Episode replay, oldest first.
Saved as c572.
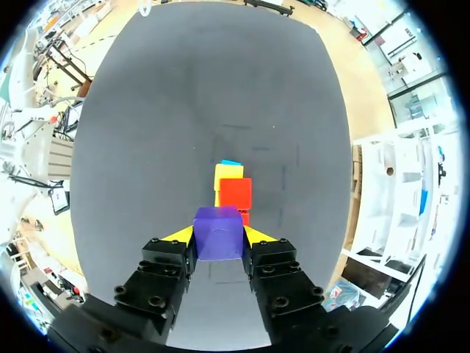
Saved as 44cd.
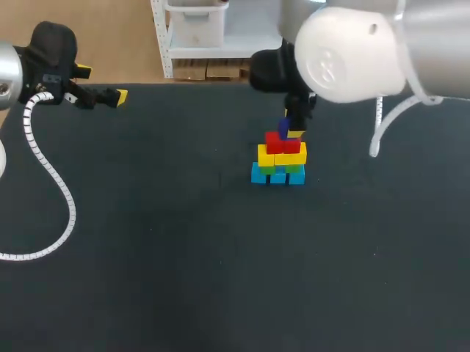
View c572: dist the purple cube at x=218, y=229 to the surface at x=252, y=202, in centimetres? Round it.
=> 18 cm
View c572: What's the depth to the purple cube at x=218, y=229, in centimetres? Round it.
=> 10 cm
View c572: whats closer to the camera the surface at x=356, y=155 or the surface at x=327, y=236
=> the surface at x=327, y=236
